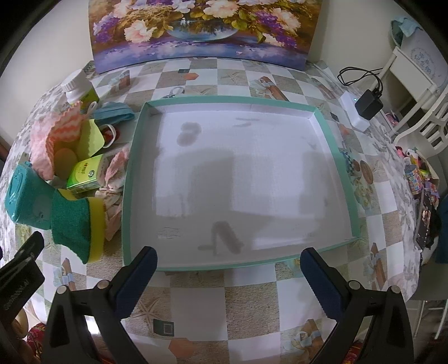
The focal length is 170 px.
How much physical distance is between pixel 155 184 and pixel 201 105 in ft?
0.459

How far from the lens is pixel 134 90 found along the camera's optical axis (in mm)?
261

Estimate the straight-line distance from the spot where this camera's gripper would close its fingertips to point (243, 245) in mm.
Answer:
65

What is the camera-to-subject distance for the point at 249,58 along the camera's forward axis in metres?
0.328

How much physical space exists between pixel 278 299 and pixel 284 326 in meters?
0.038

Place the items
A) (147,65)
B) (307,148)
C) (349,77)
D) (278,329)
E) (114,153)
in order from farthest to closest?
(349,77) > (147,65) > (307,148) > (114,153) > (278,329)

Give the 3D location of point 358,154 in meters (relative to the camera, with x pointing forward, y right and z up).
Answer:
(0.266, 0.265, 0.085)

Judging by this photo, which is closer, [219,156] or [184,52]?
[219,156]

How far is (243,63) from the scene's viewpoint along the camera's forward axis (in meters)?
0.319

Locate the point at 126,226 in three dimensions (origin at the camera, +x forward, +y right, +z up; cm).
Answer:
(15.8, -10.7, -3.0)

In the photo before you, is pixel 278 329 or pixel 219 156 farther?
pixel 219 156

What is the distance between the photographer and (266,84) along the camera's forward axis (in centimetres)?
29.1

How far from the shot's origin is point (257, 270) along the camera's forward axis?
181 millimetres

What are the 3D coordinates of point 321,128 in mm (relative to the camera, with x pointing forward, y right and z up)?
(250, 165, 120)

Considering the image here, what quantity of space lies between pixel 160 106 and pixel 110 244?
0.210 meters

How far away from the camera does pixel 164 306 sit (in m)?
0.153

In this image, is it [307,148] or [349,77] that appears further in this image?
[349,77]

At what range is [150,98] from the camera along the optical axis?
255mm

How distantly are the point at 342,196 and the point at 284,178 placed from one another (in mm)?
101

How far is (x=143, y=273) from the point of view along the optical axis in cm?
8.4

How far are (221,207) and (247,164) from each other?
6.9cm

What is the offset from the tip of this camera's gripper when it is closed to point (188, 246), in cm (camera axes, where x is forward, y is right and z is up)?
(5.3, -4.3, -1.8)

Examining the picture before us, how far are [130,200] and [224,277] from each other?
0.137 metres

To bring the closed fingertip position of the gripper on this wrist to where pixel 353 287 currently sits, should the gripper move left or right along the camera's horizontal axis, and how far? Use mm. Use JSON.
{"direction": "right", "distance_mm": 59}

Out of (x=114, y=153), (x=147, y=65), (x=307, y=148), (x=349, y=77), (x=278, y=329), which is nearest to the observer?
(x=278, y=329)

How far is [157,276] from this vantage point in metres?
0.166

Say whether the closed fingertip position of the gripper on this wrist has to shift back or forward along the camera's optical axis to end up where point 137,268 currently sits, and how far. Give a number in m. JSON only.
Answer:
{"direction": "back", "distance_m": 0.052}
